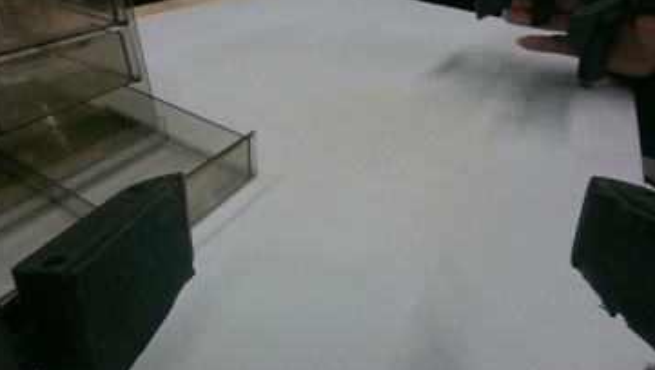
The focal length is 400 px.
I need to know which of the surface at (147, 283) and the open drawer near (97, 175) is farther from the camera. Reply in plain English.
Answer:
That would be the open drawer near (97, 175).
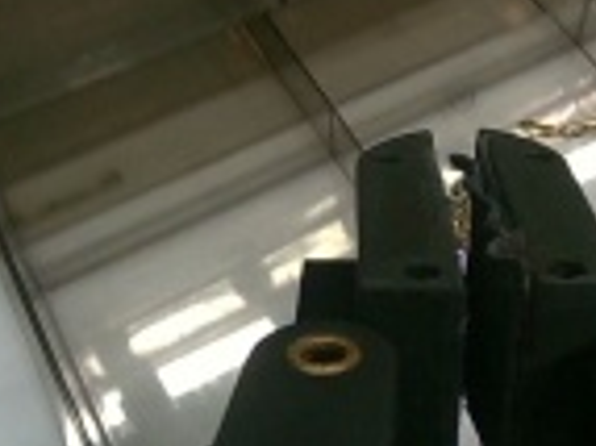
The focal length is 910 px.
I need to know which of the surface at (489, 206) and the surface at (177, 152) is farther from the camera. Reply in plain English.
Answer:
That would be the surface at (177, 152).
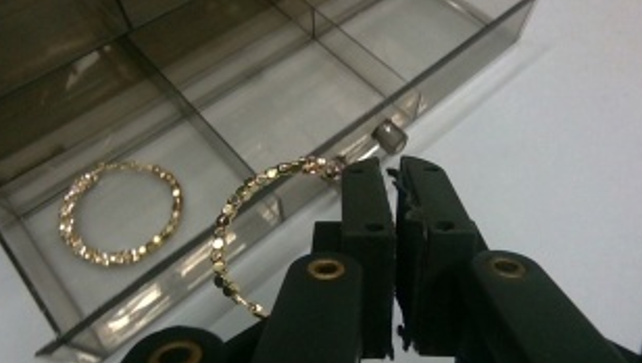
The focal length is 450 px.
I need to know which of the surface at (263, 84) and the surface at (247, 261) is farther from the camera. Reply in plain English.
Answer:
That would be the surface at (263, 84).
